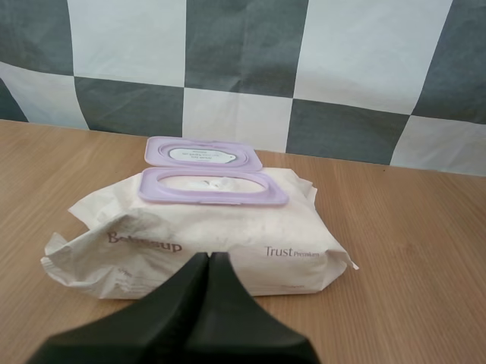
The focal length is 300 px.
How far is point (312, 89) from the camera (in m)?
0.400
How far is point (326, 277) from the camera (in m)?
0.235
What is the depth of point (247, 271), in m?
0.222
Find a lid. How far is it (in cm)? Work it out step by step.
Location: (164, 151)
Opposite edges: (146, 150), (257, 158)
Span in the image = √((257 - 146)² + (158 - 150)²) = 111 px
Physical span ≈ 11.0 cm
Depth = focal length × physical span / span in the image = 300 × 11.0 / 111 = 29.7 cm
